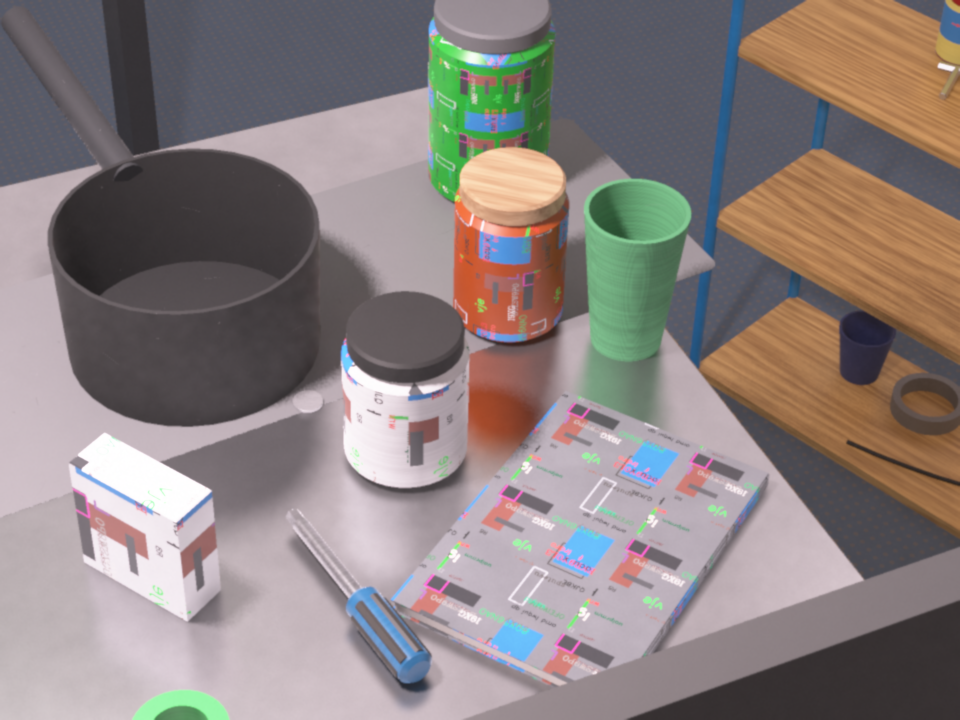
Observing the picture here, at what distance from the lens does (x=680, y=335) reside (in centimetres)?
278.6

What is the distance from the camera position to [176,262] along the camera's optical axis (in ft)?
4.534

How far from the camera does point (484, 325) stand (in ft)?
4.335

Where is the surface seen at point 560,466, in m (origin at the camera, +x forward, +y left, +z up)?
(1.233, -0.049, -0.065)

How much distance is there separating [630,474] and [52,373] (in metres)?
0.381

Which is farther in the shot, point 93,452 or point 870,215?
point 870,215

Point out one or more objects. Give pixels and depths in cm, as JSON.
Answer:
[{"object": "pot", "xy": [177, 261], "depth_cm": 138.2}, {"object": "screwdriver", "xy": [370, 611], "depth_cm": 112.7}]

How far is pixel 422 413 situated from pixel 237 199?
0.250 meters

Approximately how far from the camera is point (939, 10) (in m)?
3.439

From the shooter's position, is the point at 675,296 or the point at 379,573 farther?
the point at 675,296

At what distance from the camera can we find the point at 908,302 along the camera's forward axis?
2428mm

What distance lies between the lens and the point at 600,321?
130.8 cm

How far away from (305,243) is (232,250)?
0.079 metres

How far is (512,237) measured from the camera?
1.268 meters

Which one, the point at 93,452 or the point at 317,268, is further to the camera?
the point at 317,268

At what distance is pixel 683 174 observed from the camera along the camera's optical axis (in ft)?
10.066

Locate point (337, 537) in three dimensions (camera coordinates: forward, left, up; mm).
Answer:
(1199, 85, -106)

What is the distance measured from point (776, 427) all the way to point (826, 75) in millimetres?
526
